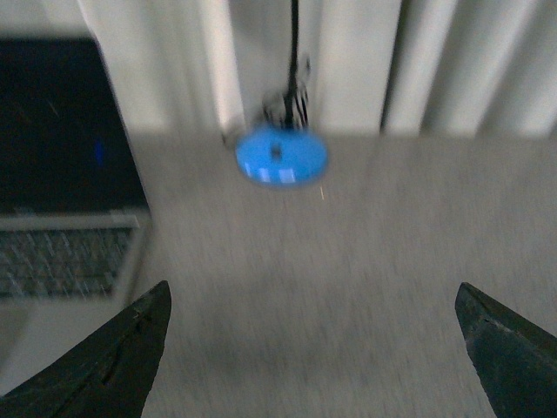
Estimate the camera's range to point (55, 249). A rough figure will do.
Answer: about 15 in
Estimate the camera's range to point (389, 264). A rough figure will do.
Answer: about 15 in
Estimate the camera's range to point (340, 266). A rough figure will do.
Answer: about 15 in
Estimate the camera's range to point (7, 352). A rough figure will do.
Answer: about 12 in
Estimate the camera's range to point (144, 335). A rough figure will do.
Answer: about 3 in
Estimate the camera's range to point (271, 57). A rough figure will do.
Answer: about 21 in
